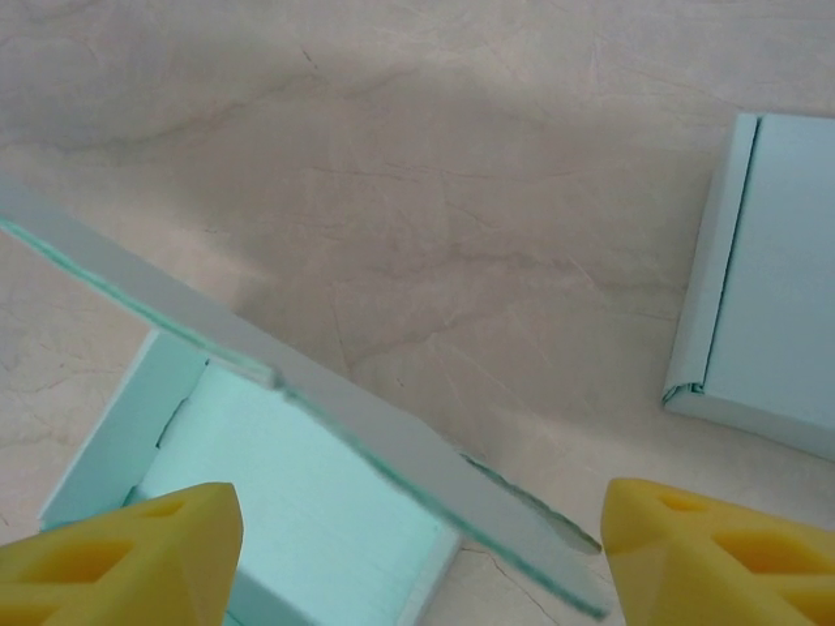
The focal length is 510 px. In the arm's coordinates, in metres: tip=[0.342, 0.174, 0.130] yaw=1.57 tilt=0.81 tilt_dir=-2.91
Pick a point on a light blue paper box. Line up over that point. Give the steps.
Light blue paper box: at (752, 365)
Where the gripper would land: (488, 497)
Offset right in the picture ≈ 0.086 m
Offset up in the picture ≈ 0.038 m
Picture right, in the arm's axes = (cos(yaw), sin(yaw)) = (cos(1.57), sin(1.57)) = (0.001, 1.000)
Picture up, in the arm's axes = (-sin(yaw), cos(yaw)) = (-1.000, 0.001)
Move = offset right · picture right + offset up · picture up = 0.086 · (0.001, 1.000) + 0.038 · (-1.000, 0.001) = (-0.038, 0.086) m
Goal = tip + move = (0.342, 0.174) + (-0.038, 0.086) = (0.304, 0.260) m
Length of the move = √((-0.038)² + 0.086²) = 0.094 m
Lined up to begin with (within 0.02 m)? 0.094 ≥ 0.02, so no
